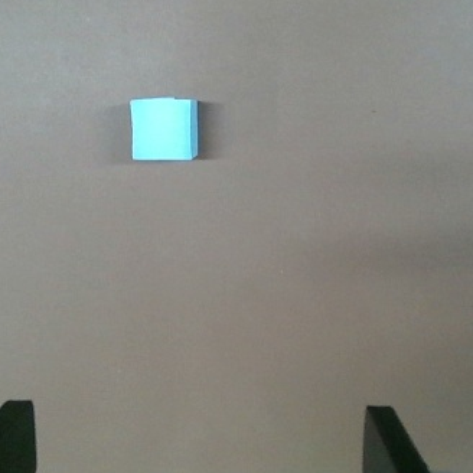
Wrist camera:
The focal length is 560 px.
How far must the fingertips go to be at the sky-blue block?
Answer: Approximately 42 cm.
